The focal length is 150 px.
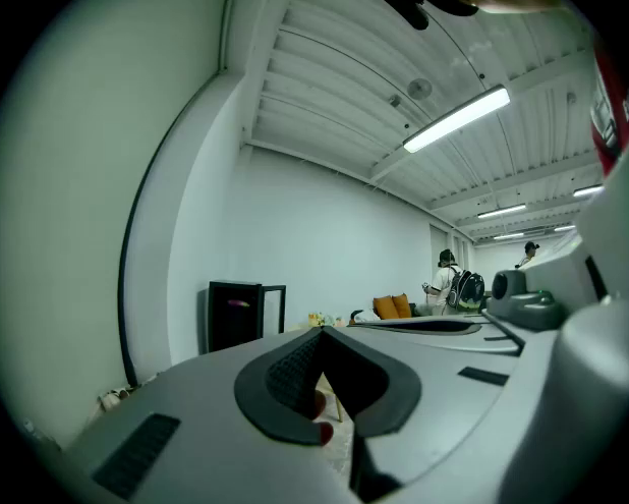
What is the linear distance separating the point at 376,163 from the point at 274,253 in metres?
2.007

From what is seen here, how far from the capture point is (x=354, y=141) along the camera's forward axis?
1720mm

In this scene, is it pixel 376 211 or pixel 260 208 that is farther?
pixel 376 211

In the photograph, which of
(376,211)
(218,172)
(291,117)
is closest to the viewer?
(218,172)

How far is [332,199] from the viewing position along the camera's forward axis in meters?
2.107

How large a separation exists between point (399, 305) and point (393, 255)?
2.811 feet

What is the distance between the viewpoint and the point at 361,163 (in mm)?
2124

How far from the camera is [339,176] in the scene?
2216 millimetres

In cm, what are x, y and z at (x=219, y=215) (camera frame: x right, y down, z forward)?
(-94.2, -36.3, 136.7)

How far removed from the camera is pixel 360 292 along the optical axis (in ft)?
6.892

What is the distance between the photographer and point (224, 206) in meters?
1.498

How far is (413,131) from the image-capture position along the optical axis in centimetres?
138.7

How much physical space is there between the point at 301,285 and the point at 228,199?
129.6 cm

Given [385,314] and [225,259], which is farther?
[385,314]

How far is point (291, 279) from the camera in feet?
5.729

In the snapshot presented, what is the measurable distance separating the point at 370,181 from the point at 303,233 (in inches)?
56.46

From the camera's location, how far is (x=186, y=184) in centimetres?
57.9

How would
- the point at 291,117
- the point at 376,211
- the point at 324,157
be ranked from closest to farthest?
the point at 291,117 → the point at 324,157 → the point at 376,211

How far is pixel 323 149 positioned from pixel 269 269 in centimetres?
176.0

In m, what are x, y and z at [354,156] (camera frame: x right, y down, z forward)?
(0.582, -1.406, 1.998)

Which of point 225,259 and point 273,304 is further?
point 225,259

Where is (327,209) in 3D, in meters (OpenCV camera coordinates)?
(0.172, -0.585, 2.047)

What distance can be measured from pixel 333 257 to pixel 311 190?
0.937 meters
